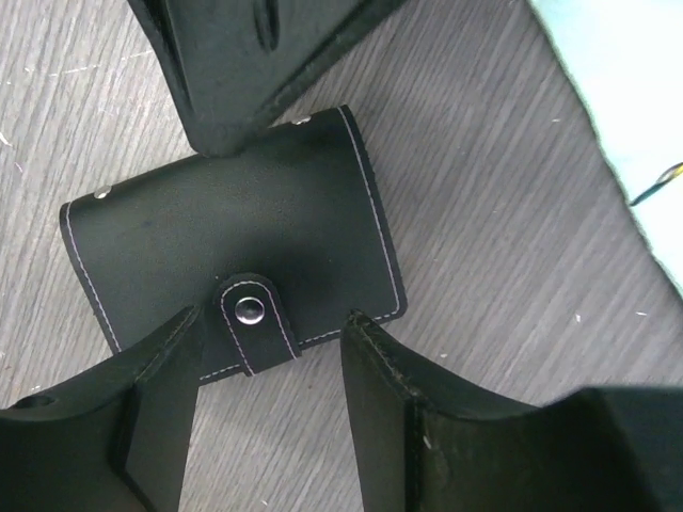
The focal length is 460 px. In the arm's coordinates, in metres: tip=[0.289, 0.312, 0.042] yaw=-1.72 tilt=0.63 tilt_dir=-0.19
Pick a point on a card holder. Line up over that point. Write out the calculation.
Card holder: pixel (237, 245)
Where the gripper would land: (268, 313)
Gap right in the picture ≈ -0.010 m
Gap up in the picture ≈ 0.022 m
Picture right, in the arm's axes = (cos(yaw), sin(yaw)) = (cos(-1.72), sin(-1.72)) = (-0.149, -0.989)
Picture up, in the arm's axes = (-sin(yaw), cos(yaw)) = (0.989, -0.149)
Move = gap right × picture right + gap up × picture up = -0.010 × (-0.149, -0.989) + 0.022 × (0.989, -0.149) = (0.023, 0.007) m
Target = tip + move = (0.289, 0.312) + (0.023, 0.007) = (0.312, 0.319) m
Distance to move = √(0.023² + 0.007²) = 0.024 m
Already lined up (within 0.02 m)? 0.024 ≥ 0.02, so no
